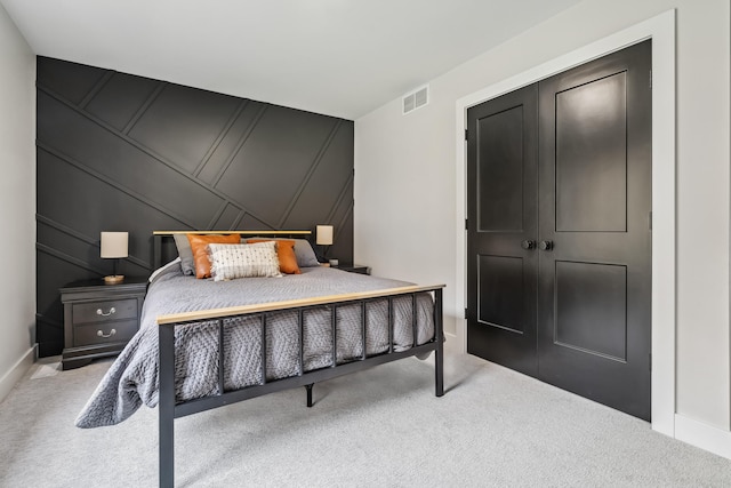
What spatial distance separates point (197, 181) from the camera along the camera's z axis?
11.9ft

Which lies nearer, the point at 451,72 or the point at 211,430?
the point at 211,430

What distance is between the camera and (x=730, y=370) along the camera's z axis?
5.57 ft

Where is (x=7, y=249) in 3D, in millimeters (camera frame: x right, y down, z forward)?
(-2382, 38, 2410)

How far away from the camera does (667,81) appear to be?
1.87 metres

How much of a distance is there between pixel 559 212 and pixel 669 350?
38.4 inches

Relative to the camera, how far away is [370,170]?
4.35m

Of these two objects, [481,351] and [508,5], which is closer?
[508,5]

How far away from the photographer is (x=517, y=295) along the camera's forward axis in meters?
2.70

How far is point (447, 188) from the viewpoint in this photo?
3.28m

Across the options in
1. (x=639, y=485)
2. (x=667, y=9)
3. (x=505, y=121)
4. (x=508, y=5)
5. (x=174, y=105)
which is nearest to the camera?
(x=639, y=485)

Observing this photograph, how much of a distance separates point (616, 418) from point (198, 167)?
388 centimetres

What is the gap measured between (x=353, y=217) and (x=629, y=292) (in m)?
3.12

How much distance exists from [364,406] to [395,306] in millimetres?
620

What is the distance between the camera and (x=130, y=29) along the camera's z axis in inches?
101

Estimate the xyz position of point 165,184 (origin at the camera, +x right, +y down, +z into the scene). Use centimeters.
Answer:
(-192, -57, 347)

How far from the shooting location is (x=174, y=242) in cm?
350

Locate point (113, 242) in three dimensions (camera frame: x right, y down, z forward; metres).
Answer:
(-2.07, -0.01, 2.98)

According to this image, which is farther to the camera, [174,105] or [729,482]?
[174,105]

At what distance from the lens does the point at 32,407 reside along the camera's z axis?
84.0 inches

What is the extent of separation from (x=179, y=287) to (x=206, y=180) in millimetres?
1672

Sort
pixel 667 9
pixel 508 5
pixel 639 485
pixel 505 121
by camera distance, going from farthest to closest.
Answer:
pixel 505 121, pixel 508 5, pixel 667 9, pixel 639 485

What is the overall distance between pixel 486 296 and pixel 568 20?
6.55ft
